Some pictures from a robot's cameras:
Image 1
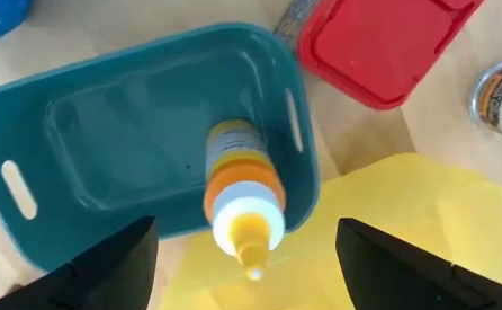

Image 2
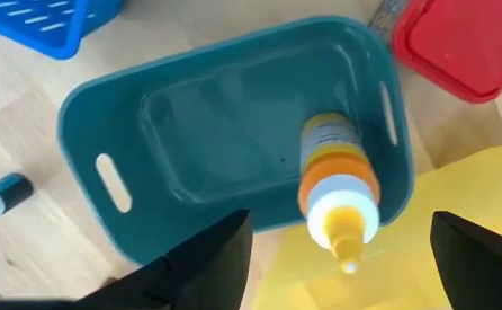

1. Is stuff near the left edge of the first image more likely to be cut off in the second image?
No.
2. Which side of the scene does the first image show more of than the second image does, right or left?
Right.
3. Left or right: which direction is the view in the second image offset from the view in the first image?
Left.
